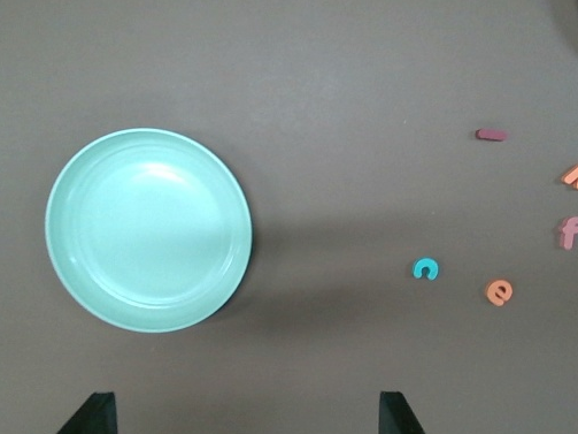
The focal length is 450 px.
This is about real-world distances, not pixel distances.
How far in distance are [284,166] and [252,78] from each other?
0.088 meters

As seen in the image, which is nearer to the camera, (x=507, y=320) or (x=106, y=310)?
(x=106, y=310)

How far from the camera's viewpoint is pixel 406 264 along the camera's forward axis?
45.6 cm

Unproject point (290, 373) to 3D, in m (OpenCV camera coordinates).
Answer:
(0.001, 0.166, 0.468)

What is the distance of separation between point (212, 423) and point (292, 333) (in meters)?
0.135

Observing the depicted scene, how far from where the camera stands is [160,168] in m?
0.432

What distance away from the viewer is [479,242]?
45.5 centimetres

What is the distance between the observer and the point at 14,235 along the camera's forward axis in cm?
44.1

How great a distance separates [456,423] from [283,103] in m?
0.387

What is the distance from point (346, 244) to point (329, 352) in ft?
0.384

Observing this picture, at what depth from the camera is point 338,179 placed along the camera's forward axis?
44.3 centimetres

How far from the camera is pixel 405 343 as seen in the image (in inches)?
18.38

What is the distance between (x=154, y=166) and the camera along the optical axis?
43.2 centimetres

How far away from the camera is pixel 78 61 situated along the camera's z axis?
42.2cm

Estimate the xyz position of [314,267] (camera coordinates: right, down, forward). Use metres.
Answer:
(0.025, 0.052, 0.454)

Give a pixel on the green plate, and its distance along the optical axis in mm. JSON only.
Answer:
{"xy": [148, 229], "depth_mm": 440}

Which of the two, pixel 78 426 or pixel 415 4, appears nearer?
pixel 78 426

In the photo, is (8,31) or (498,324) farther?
(498,324)
